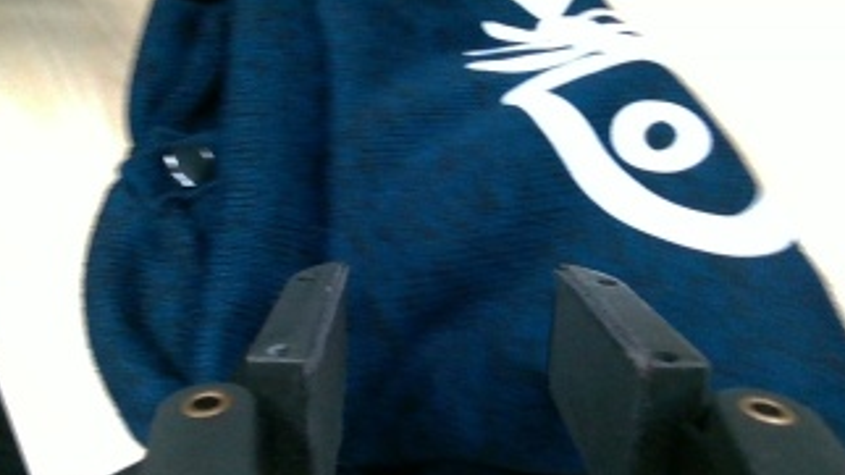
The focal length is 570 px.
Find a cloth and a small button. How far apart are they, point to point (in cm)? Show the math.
Cloth: at (452, 135), depth ≈ 13.7 cm
Small button: at (190, 161), depth ≈ 15.0 cm
Gap across the image ≈ 6.8 cm
Depth gap = 15.0 - 13.7 = 1.3 cm
Total distance = √(gap across the image² + depth gap²) = √(6.8² + 1.3²) = 6.9 cm
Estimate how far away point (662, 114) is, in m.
0.135
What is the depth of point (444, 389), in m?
0.118
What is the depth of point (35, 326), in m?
0.163
